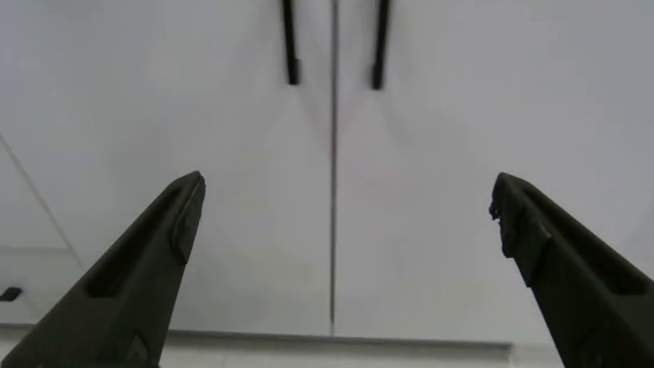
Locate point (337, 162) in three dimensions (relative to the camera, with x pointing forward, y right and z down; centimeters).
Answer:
(43.6, 1.1, -2.4)

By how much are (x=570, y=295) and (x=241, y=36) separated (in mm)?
337

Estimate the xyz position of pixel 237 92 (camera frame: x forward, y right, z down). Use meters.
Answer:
(0.383, -0.091, -0.093)

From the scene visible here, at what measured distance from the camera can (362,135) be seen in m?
0.411

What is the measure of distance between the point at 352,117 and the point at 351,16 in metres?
0.100

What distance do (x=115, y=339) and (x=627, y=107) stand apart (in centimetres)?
47.5

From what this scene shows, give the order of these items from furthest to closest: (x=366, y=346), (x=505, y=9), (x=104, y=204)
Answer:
(x=366, y=346) > (x=104, y=204) > (x=505, y=9)

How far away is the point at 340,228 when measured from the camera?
19.81 inches

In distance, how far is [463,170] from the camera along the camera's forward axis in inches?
17.13

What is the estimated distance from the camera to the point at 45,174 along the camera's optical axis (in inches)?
18.21

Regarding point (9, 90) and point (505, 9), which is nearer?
point (505, 9)

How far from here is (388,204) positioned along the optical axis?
472 millimetres

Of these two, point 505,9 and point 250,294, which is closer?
point 505,9

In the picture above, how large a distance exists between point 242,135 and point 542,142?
0.328 metres

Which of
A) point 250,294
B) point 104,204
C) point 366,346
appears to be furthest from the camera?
point 366,346

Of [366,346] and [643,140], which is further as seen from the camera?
[366,346]

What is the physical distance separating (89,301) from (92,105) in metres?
0.402

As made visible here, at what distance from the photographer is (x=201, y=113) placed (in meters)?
0.401

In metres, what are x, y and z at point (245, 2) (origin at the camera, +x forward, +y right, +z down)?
(0.330, -0.071, -0.158)

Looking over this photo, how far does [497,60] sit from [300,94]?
0.191m

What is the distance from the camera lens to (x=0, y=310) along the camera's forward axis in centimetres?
69.2

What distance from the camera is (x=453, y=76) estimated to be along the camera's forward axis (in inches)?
14.42

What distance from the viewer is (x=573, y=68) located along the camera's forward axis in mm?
357
